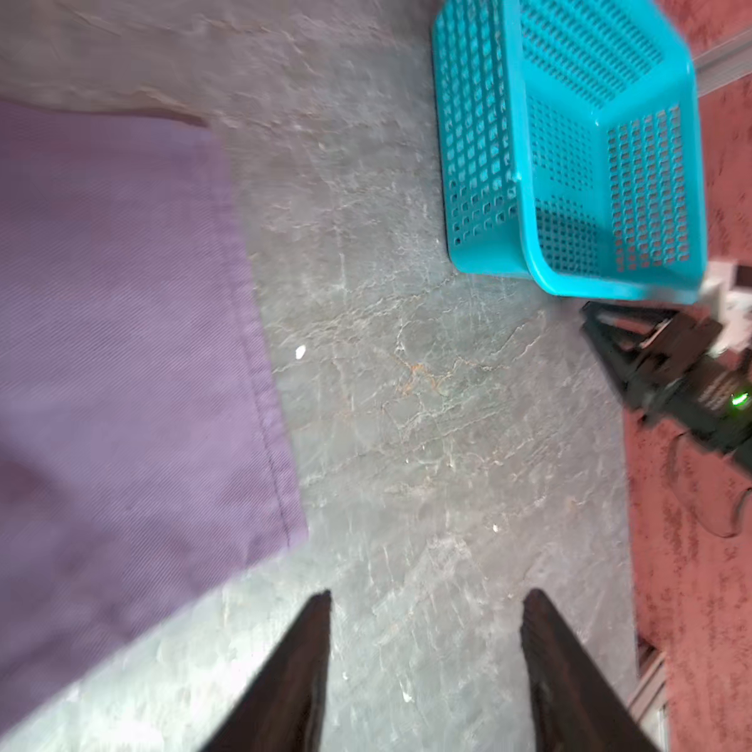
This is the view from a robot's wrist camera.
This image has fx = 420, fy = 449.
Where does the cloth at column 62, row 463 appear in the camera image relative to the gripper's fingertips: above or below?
above

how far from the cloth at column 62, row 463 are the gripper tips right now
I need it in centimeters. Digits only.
18.7

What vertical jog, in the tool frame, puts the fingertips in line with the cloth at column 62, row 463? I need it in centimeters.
down by 3.0

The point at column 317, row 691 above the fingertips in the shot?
no

